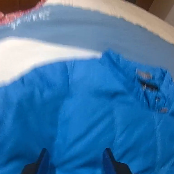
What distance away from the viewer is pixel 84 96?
206 mm

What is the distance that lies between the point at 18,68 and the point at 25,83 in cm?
6.4

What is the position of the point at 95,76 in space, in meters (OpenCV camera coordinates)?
(0.014, -0.017, 0.232)

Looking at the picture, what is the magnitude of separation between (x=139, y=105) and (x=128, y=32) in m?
0.313

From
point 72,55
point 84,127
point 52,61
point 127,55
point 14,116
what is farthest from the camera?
point 127,55

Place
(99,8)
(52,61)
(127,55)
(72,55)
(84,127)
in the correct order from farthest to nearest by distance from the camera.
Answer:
(99,8) → (127,55) → (72,55) → (52,61) → (84,127)

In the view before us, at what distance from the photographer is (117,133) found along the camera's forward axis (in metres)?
0.179

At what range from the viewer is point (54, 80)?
205 mm

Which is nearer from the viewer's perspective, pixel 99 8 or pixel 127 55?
pixel 127 55

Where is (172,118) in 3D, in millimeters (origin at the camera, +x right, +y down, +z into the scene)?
(177, 56, 245)

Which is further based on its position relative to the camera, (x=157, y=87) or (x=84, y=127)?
(x=157, y=87)

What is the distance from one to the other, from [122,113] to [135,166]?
0.079 m

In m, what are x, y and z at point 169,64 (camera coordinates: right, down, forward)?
(0.283, -0.091, 0.420)

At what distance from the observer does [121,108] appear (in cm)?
20.9

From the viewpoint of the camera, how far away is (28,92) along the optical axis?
166mm

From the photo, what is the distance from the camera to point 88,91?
21.3 cm

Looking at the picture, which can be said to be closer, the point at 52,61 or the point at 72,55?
the point at 52,61

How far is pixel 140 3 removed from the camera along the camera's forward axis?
208.0 cm

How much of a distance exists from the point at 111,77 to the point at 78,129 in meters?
0.115

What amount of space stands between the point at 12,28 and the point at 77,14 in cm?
21.5

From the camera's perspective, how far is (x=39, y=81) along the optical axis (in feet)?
0.632

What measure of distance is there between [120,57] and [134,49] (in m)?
0.104

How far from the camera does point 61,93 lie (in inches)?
7.67
